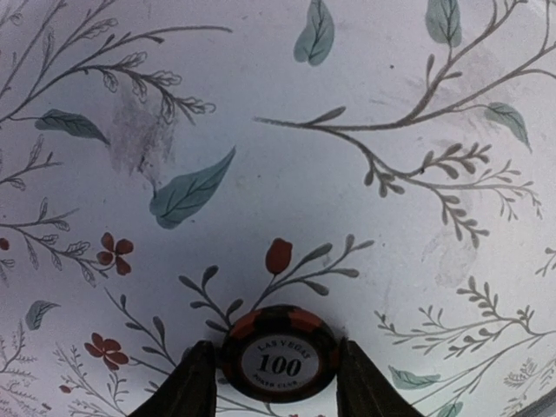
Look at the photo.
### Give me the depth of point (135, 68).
7.7 cm

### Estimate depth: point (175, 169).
8.3 cm

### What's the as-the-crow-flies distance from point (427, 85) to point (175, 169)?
8.0 cm

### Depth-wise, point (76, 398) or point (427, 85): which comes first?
point (427, 85)

